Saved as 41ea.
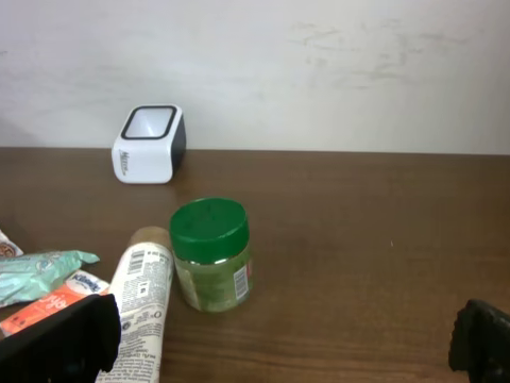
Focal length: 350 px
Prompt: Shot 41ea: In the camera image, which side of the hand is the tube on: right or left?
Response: Left

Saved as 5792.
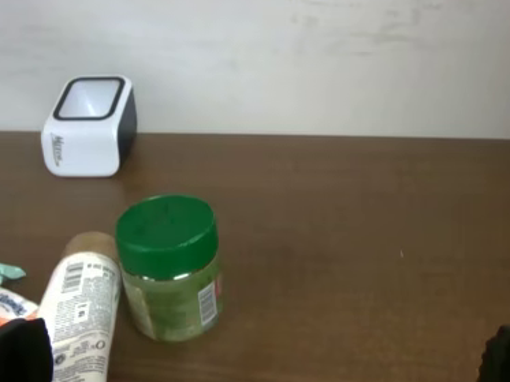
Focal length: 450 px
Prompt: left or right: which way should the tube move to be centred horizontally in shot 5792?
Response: Right

